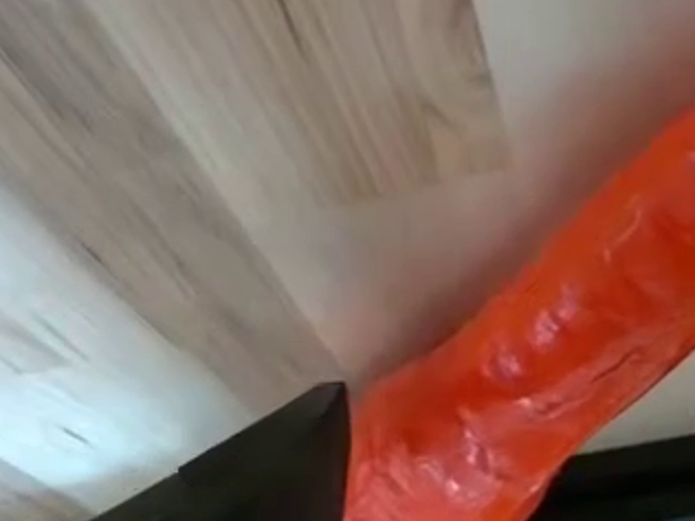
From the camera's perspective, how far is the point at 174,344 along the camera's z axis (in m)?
0.143

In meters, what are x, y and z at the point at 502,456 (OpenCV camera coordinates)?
(0.025, 0.031, 0.110)

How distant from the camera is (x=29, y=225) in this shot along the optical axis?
0.397 feet

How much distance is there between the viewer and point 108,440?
17.1cm

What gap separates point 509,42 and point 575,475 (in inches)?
4.63

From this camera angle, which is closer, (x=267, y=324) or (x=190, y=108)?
(x=190, y=108)

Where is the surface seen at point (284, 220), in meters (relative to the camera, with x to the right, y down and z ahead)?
(-0.009, -0.006, 0.118)

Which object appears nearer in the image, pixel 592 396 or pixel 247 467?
pixel 247 467

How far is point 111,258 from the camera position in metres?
0.126

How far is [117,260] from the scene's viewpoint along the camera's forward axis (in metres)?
0.126

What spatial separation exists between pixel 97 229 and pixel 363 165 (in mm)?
45

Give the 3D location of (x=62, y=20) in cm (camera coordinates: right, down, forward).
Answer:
(-3.4, -2.9, 9.5)

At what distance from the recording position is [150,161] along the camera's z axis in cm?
11.0

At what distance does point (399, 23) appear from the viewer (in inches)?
3.61

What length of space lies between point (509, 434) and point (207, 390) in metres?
0.071

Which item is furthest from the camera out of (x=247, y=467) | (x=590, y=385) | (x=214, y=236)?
(x=214, y=236)

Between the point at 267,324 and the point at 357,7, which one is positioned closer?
the point at 357,7

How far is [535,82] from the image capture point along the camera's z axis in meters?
0.096

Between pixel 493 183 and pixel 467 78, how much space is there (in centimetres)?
1.9

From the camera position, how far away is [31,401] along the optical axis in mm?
159

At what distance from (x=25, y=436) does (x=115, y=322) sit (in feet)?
0.168

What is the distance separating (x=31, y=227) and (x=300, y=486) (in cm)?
6.6

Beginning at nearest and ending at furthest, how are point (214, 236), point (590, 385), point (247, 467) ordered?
point (247, 467), point (590, 385), point (214, 236)
